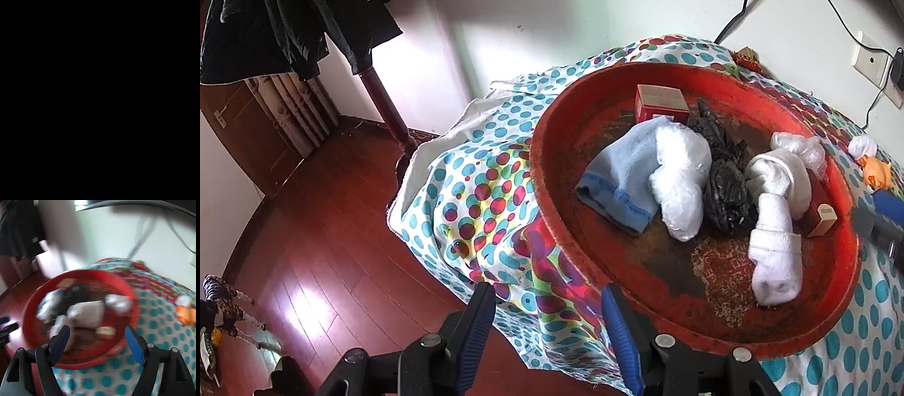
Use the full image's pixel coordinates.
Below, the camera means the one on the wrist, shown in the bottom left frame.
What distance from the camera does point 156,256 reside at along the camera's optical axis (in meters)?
0.32

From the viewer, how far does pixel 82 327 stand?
0.651ft

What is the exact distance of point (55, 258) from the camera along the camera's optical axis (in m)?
0.94

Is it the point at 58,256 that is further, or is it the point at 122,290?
the point at 58,256

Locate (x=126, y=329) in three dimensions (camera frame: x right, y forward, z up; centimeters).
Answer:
(3.5, 10.3, -3.7)

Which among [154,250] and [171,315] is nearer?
[171,315]

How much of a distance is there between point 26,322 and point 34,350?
0.659 feet

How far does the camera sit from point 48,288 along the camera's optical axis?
0.31 meters

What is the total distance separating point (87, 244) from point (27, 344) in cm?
61.0

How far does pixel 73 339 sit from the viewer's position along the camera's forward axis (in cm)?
19.0

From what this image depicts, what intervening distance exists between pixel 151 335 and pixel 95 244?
0.54 meters

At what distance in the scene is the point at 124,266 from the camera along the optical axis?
1.234 ft

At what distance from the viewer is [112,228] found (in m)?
0.37

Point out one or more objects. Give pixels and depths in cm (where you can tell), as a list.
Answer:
- tray [28,320]: 21.2 cm
- cloth [165,343]: 15.4 cm
- orange toy [188,314]
- pale box [105,331]: 16.8 cm

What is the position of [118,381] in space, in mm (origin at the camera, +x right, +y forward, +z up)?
(39, 117, -153)

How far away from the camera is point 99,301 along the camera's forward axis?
0.693 ft

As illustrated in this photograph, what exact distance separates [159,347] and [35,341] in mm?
296

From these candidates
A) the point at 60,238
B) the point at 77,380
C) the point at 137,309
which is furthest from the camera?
the point at 60,238
